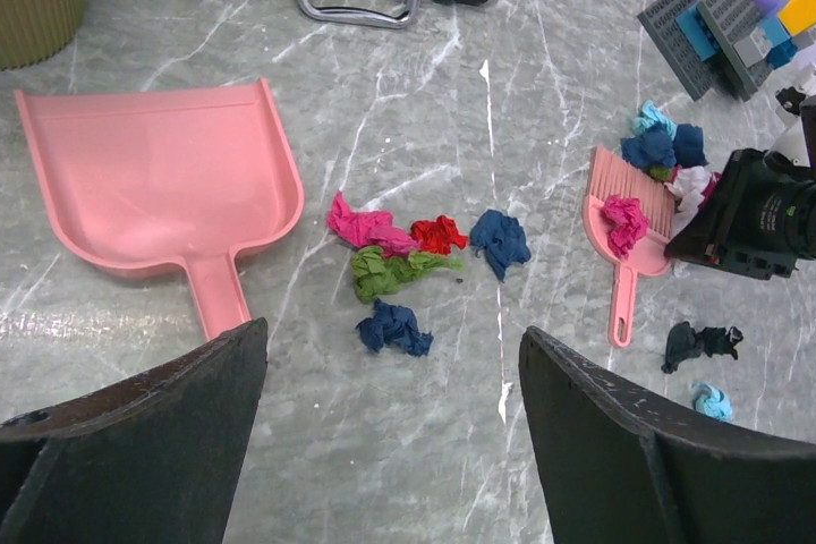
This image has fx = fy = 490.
In the picture, is moving to the pink dustpan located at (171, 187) from the centre a move towards or away from the right edge?
Answer:
away from
Looking at this photo directly, which side of the picture is the pink dustpan on, left or right?
Answer:
left
